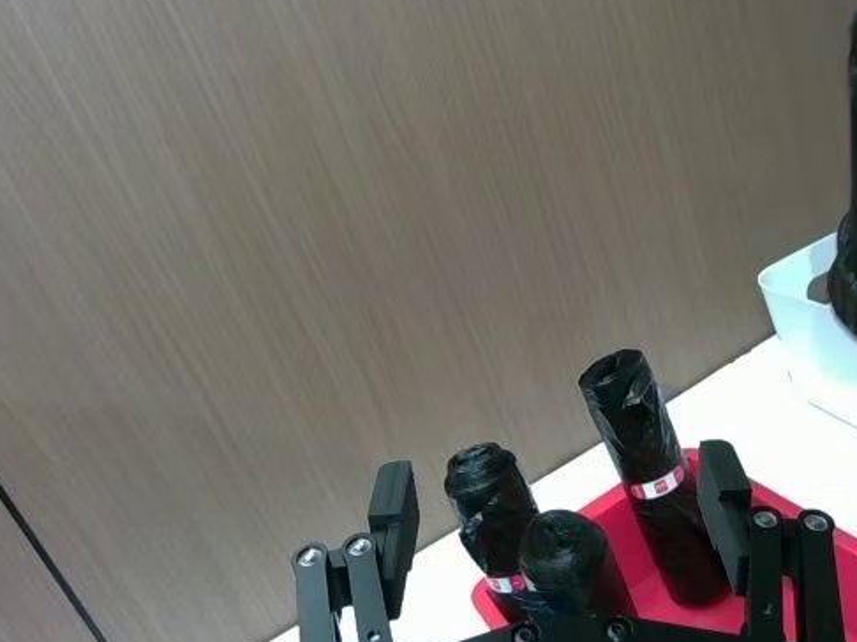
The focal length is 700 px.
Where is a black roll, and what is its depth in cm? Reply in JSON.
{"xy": [618, 383], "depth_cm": 40.0}
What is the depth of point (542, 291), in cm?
59.2
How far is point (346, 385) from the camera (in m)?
0.530
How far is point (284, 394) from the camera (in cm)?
51.1
